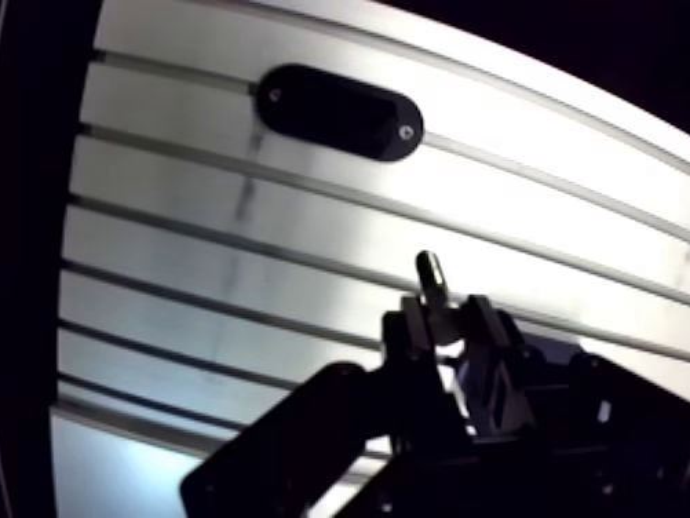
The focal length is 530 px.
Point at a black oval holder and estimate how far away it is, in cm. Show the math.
Location: (339, 115)
Endpoints: (252, 88), (422, 136)
Size in pixels = √((422 - 252)² + (136 - 88)²) = 177 px
Physical size ≈ 10.7 cm
Distance = focal length × physical size / size in pixels = 530 × 10.7 / 177 = 32.0 cm
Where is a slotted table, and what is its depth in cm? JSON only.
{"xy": [570, 179], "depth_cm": 34.1}
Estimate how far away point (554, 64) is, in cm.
31.4
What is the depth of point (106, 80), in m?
0.300
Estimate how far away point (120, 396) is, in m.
0.382
